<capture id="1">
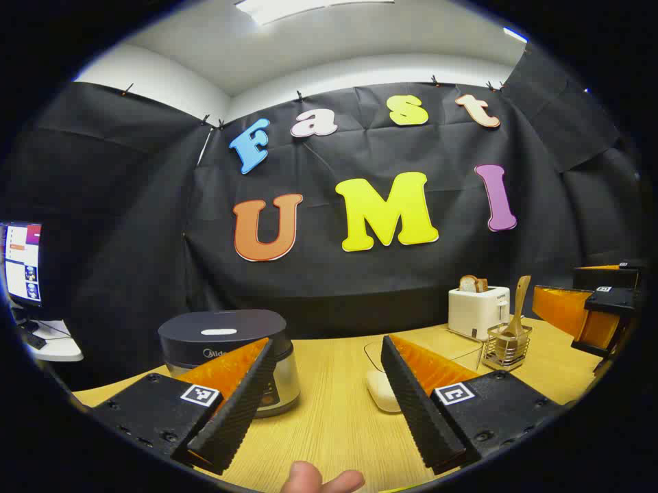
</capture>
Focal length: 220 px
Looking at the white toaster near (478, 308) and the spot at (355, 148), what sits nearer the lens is the white toaster near (478, 308).
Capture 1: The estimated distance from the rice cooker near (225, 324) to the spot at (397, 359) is twenty-six centimetres.
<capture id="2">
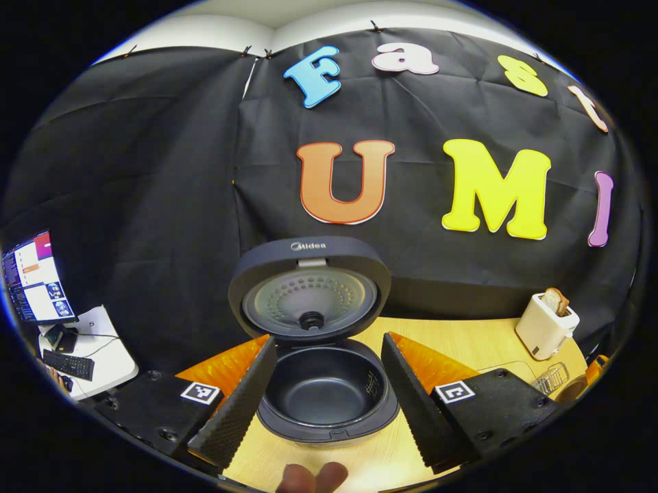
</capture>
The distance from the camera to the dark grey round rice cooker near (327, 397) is thirty centimetres.
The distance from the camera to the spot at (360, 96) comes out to fifty-four centimetres.
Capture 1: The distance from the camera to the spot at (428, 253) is sixty-five centimetres.
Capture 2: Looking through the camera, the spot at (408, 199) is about fifty-seven centimetres away.
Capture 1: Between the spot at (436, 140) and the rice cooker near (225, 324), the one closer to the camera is the rice cooker near (225, 324).
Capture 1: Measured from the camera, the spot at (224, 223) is eighty-eight centimetres away.
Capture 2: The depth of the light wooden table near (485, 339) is forty-seven centimetres.
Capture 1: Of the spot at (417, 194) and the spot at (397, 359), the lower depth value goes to the spot at (397, 359).
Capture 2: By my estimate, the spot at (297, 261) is twenty-one centimetres from the camera.
